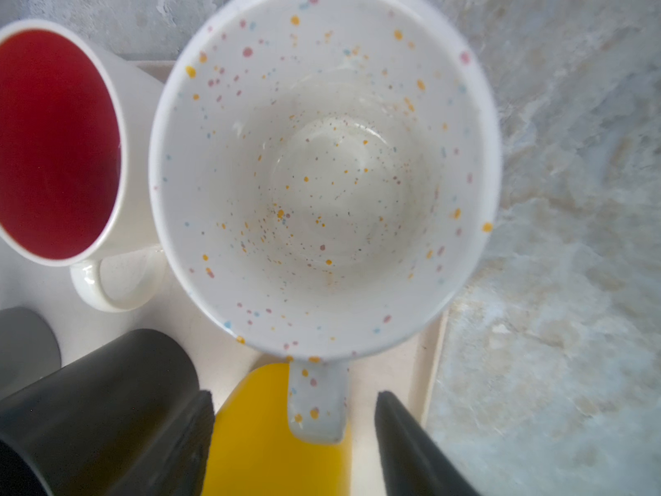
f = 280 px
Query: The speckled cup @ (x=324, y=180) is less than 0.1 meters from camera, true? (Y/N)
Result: N
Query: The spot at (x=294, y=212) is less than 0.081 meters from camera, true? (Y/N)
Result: N
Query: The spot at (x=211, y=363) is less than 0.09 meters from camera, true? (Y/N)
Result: N
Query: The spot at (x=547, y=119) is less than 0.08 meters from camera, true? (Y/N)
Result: N
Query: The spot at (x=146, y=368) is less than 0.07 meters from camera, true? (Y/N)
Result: N
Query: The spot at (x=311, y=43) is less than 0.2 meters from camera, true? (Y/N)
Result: Y
